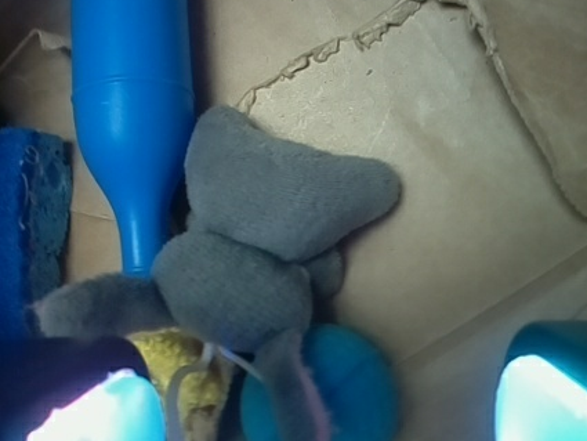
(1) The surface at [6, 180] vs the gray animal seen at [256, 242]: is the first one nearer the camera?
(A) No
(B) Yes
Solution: (A)
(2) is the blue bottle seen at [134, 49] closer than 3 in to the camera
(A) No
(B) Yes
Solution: (A)
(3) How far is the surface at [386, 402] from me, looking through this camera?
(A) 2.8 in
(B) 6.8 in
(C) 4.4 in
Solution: (C)
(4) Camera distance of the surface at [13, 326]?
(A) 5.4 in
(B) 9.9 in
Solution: (A)
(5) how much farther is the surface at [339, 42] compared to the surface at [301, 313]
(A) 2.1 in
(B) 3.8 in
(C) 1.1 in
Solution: (C)
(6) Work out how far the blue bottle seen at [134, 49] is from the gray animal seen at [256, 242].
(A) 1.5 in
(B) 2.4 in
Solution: (B)
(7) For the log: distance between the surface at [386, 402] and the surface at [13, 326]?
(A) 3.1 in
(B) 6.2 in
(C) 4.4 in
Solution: (C)
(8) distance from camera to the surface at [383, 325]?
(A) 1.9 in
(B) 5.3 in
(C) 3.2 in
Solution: (B)
